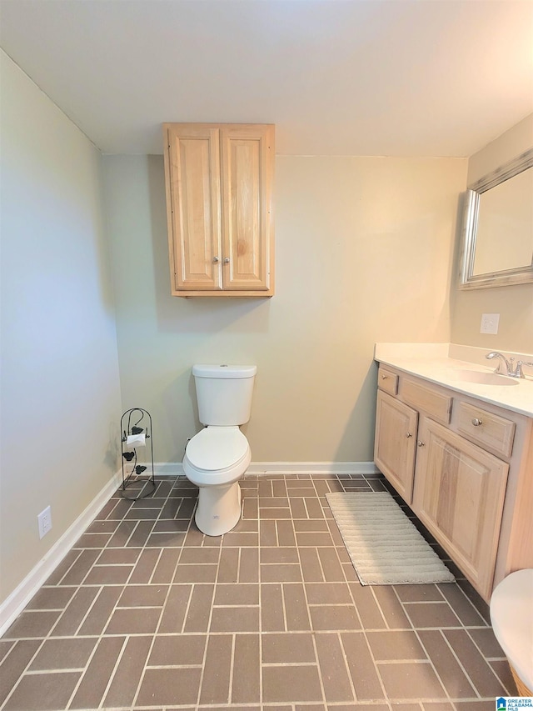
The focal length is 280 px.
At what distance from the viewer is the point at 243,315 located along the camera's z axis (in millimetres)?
1971

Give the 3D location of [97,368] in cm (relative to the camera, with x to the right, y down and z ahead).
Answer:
(-105, 8, 176)

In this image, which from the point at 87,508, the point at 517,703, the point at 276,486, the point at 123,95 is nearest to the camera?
the point at 517,703

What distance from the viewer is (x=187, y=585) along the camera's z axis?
4.14ft

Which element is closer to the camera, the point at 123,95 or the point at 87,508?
the point at 123,95

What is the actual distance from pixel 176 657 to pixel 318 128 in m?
2.48

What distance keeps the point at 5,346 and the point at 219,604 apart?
1361 millimetres

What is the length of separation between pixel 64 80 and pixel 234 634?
2.42m

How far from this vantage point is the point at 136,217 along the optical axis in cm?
188

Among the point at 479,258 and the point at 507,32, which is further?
the point at 479,258

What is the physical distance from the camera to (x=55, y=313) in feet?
4.59

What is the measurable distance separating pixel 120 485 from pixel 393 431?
1.89 m

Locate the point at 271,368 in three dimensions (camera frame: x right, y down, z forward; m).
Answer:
(0.04, 0.10, 2.04)

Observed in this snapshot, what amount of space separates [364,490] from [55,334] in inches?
81.7

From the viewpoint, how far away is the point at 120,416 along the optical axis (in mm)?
2033

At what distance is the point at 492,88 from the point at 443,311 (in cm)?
118

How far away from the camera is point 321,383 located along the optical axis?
2.07m

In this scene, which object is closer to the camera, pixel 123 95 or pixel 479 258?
pixel 123 95

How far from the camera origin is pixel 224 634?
107 centimetres

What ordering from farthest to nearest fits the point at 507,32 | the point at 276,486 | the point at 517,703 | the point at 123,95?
the point at 276,486, the point at 123,95, the point at 507,32, the point at 517,703

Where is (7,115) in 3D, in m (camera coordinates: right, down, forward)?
(-1.05, -0.97, 1.15)

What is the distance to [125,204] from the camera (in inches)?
73.5

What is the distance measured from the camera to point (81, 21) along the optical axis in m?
1.01
